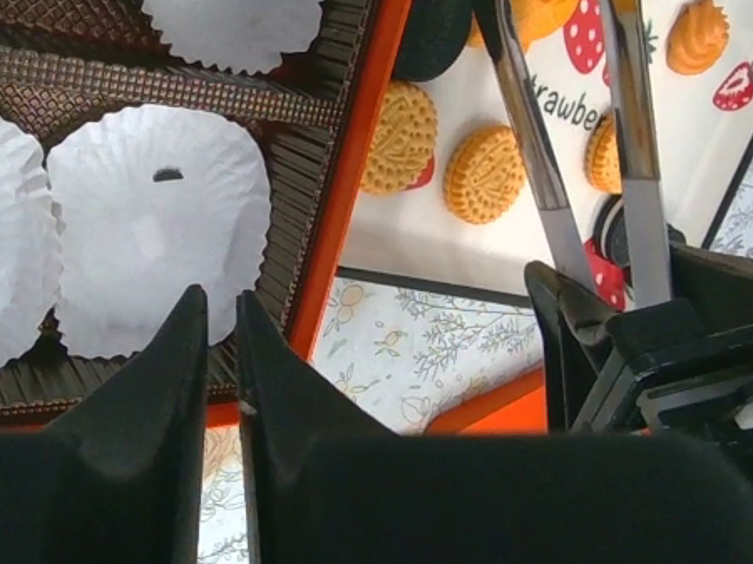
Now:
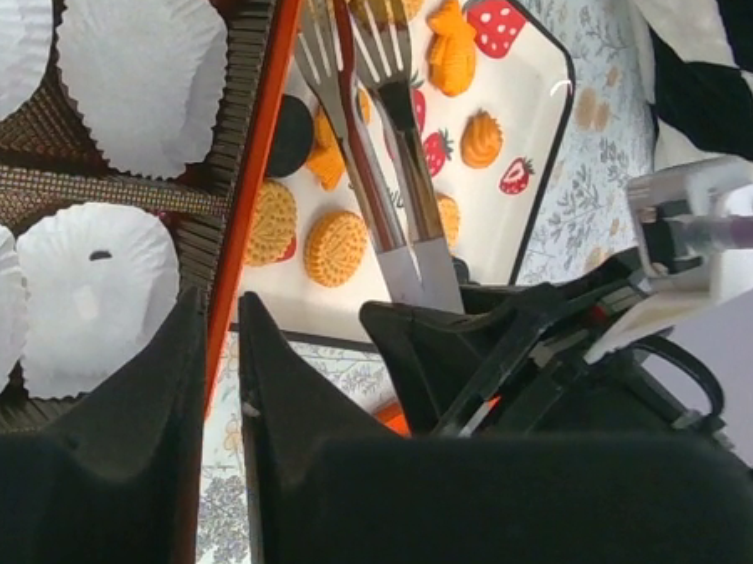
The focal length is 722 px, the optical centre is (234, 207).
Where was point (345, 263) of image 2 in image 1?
[498, 195]
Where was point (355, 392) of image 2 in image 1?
[492, 352]
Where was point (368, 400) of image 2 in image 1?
[511, 361]
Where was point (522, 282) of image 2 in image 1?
[728, 225]
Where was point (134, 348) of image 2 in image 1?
[214, 294]
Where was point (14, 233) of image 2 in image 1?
[44, 143]
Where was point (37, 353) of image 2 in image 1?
[85, 299]
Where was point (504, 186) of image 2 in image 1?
[719, 100]
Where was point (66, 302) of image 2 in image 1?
[121, 234]
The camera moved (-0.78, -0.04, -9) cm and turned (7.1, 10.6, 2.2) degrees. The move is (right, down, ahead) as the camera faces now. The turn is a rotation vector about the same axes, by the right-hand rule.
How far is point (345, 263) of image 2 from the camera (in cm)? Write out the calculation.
Same point in image 1: (498, 195)
Lens distortion: small
With the camera's turn undone = (498, 195) rotated by (-7.1, -10.6, -2.2) degrees = (356, 276)
Parallax in y = 276 − 263 = 13 px
Pixels from centre = 276 − 207 = 69 px
Depth = (focal length × move down − pixels from centre × move ahead) / parallax = (722 × (-0.04) − 69 × (-9)) / 13 = (-28.88 − (-621)) / 13 = 592.12 / 13 = 45.5 cm
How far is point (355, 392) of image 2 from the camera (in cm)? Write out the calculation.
Same point in image 1: (492, 352)
Lens distortion: small
With the camera's turn undone = (492, 352) rotated by (-7.1, -10.6, -2.2) degrees = (362, 431)
Parallax in y = 431 − 392 = 39 px
Pixels from centre = 431 − 207 = 224 px
Depth = (focal length × move down − pixels from centre × move ahead) / parallax = (722 × (-0.04) − 224 × (-9)) / 39 = (-28.88 − (-2016)) / 39 = 1987.12 / 39 = 51.0 cm
